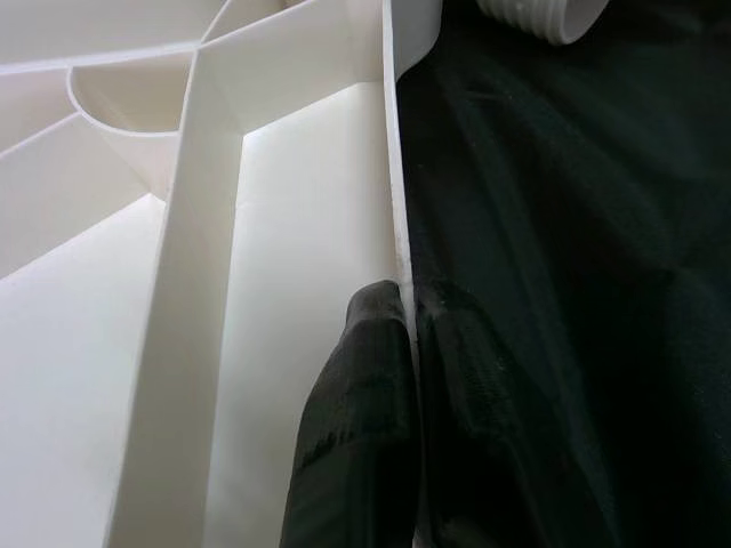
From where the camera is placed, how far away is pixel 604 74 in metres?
0.20

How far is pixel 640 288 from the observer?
0.15 meters

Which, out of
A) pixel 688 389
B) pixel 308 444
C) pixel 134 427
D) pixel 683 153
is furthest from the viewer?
pixel 683 153

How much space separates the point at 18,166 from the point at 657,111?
0.833 ft

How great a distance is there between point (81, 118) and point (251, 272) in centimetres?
8.8

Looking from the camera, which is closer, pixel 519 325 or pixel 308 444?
pixel 308 444

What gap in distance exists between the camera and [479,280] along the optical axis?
16.2 cm

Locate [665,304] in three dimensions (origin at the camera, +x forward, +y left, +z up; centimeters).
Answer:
(15.2, -9.7, -1.0)

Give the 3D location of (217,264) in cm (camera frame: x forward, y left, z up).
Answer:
(15.8, 5.2, 0.3)

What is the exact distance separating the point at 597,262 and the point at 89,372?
17.9 centimetres

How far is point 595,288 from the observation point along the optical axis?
157 mm

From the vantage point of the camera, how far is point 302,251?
16.1 centimetres

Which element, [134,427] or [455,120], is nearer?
[134,427]

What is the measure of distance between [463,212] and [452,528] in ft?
0.42

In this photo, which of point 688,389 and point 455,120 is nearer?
point 688,389

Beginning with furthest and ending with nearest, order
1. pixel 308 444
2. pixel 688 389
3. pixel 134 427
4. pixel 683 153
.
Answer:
pixel 683 153, pixel 688 389, pixel 134 427, pixel 308 444

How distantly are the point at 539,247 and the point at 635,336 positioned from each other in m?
0.04

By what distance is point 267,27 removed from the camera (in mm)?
171

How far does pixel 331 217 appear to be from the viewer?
0.545 feet

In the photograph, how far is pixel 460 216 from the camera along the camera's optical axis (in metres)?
0.17

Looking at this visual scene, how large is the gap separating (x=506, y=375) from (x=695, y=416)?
0.11 metres

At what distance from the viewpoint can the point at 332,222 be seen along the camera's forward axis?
0.542 ft

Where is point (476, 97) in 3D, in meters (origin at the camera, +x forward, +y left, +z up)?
(0.202, -0.046, 0.077)
